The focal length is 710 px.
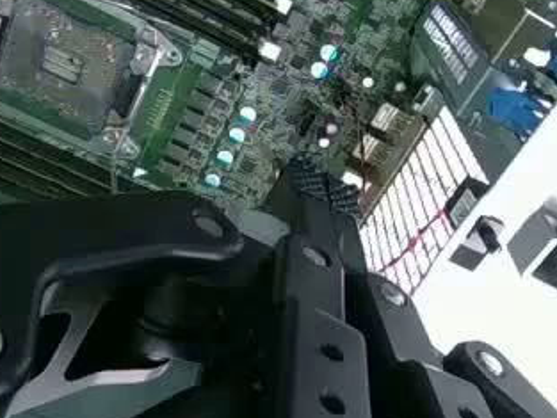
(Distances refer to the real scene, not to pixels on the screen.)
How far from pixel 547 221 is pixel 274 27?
180 millimetres

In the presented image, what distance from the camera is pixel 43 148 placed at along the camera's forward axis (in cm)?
36.6

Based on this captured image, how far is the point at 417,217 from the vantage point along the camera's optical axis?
279mm

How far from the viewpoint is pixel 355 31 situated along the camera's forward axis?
13.39 inches

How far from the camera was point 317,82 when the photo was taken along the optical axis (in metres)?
0.351

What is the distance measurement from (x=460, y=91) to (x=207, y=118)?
147mm

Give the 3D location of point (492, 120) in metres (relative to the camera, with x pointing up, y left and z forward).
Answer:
(0.029, -0.071, 0.239)

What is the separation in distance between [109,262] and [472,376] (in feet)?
0.197

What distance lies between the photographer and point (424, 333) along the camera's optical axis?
0.119m

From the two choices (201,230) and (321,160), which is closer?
(201,230)

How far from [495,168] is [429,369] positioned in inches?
6.14

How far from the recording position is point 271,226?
135 mm

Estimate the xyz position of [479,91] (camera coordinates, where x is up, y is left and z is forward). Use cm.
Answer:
(3.9, -6.7, 24.1)

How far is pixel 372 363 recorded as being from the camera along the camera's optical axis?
11.0 centimetres

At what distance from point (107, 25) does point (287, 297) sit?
270 millimetres

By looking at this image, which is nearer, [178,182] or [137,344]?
[137,344]

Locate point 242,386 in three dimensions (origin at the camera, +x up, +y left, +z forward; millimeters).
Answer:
(-23, 5, 88)

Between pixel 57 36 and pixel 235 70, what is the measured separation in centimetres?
8.7

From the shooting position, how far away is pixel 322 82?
1.153 ft

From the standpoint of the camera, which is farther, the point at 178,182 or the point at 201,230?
the point at 178,182

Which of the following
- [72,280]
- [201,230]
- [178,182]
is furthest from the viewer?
[178,182]

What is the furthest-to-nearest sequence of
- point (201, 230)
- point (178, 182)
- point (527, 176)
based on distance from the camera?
point (178, 182)
point (527, 176)
point (201, 230)

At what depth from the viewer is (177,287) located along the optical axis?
0.106 metres
